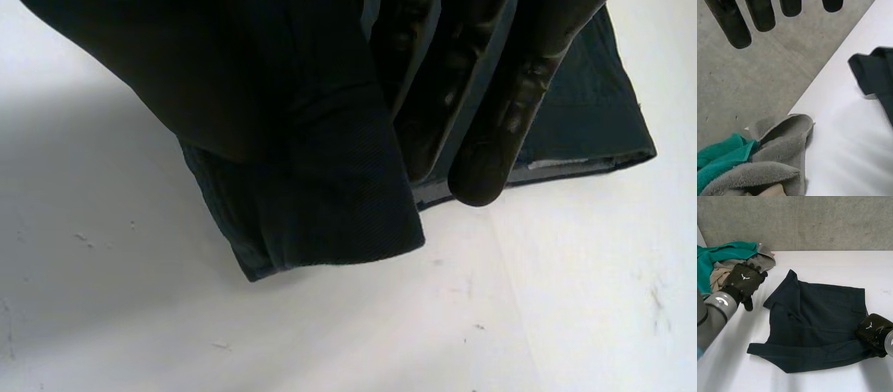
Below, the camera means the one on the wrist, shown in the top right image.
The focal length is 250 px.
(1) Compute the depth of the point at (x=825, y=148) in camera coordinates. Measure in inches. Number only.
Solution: 16.6
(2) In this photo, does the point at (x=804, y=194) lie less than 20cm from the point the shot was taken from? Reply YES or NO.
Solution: NO
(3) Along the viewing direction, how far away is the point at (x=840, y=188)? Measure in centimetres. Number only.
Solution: 33.0
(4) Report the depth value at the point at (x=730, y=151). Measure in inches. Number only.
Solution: 20.0
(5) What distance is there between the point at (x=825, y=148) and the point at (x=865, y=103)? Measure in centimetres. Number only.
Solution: 10.0
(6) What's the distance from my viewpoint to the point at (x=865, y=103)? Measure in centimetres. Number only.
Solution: 41.1
